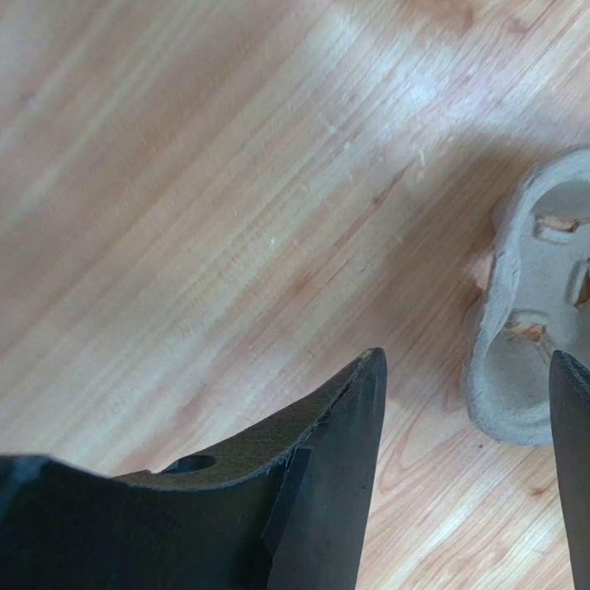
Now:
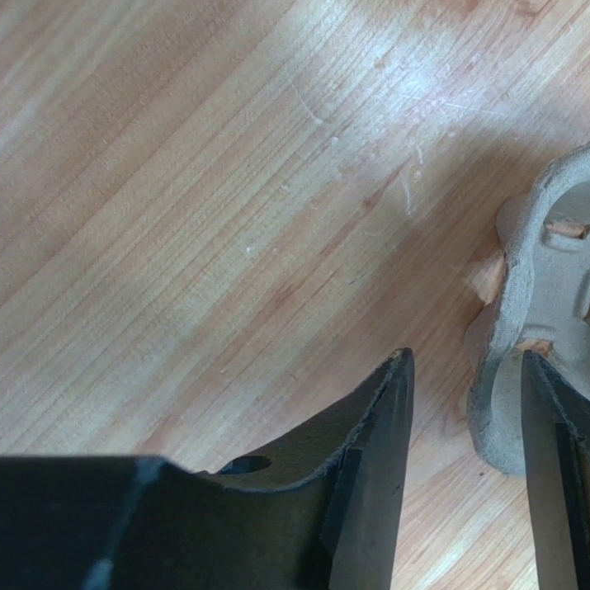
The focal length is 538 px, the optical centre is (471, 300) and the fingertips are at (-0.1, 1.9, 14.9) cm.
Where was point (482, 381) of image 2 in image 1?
[473, 357]
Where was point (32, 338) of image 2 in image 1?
[94, 316]
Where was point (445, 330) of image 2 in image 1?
[446, 314]
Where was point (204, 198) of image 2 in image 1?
[235, 197]
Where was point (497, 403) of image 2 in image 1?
[490, 378]
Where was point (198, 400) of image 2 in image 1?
[229, 372]
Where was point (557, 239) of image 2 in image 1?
[548, 232]
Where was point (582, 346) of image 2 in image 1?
[573, 331]
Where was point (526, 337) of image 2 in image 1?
[519, 321]
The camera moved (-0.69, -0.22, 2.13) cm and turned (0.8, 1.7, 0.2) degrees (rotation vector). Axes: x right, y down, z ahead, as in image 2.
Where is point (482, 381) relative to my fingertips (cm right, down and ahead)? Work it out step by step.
Same point in image 1: (473, 357)
Lens distortion: small
With the camera's turn undone = (473, 357) rotated by (-0.8, -1.7, -0.2) degrees = (457, 365)
Parallax in x = 457 − 482 = -25 px
Pixels from centre = 457 − 471 = -14 px
Depth = (focal length × move right − pixels from centre × move ahead) / parallax = (538 × (-0.69) − (-14) × 2.13) / (-25) = (-371.22 − (-29.82)) / (-25) = -341.4 / (-25) = 13.7 cm
Right of the camera = (x − centre x) × depth / focal length = (482 − 471) × 13.7 / 538 = 0.3 cm
Down from the camera = (y − centre y) × depth / focal length = (381 − 300) × 13.7 / 538 = 2.1 cm
From the fingertips = (right, down, depth) − fingertips = (0.3, 2.1, 13.7) − (-0.1, 1.9, 14.9) = (0.4, 0.2, -1.2) cm
If I closed now, would that point be between the fingertips? yes
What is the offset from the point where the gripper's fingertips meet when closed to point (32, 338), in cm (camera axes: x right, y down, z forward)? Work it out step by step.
Same point in image 1: (94, 316)
Lens distortion: small
With the camera's turn undone = (94, 316) rotated by (-0.8, -1.7, -0.2) degrees = (70, 325)
Parallax in x = 70 − 32 = 38 px
Pixels from centre = 70 − 471 = -401 px
Depth = (focal length × move right − pixels from centre × move ahead) / parallax = (538 × (-0.69) − (-401) × 2.13) / 38 = (-371.22 − (-854.13)) / 38 = 482.91 / 38 = 12.7 cm
Right of the camera = (x − centre x) × depth / focal length = (32 − 471) × 12.7 / 538 = -10.4 cm
Down from the camera = (y − centre y) × depth / focal length = (338 − 300) × 12.7 / 538 = 0.9 cm
From the fingertips = (right, down, depth) − fingertips = (-10.4, 0.9, 12.7) − (-0.1, 1.9, 14.9) = (-10.3, -1.0, -2.2) cm
If I closed now, would that point be between the fingertips? no
